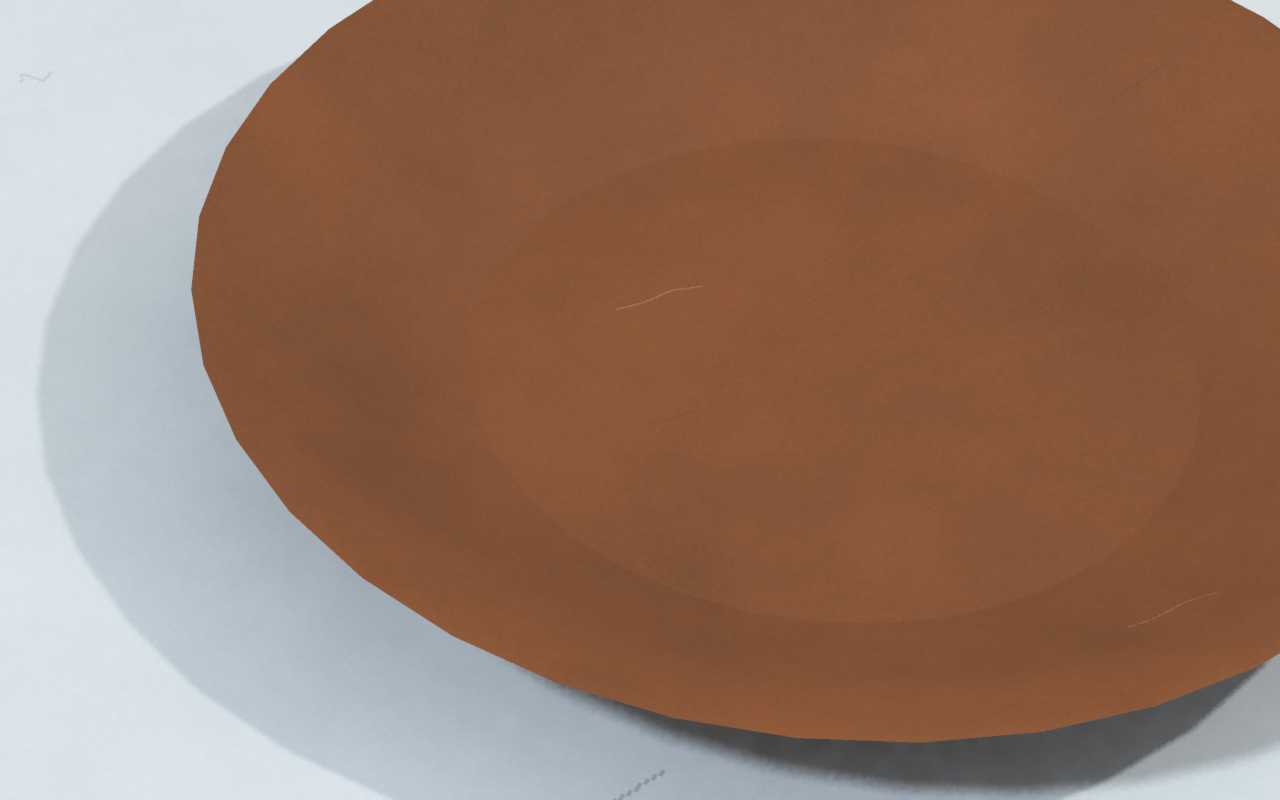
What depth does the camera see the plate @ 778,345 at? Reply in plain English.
Around 886 millimetres.

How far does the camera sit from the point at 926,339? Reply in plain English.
Approximately 888 millimetres.

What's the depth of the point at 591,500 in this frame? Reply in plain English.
It's about 855 millimetres away.

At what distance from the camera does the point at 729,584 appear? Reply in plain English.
Roughly 842 millimetres from the viewpoint.

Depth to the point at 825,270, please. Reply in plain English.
901 millimetres, roughly.

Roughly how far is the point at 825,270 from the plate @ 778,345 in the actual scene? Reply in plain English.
Looks like 21 millimetres.

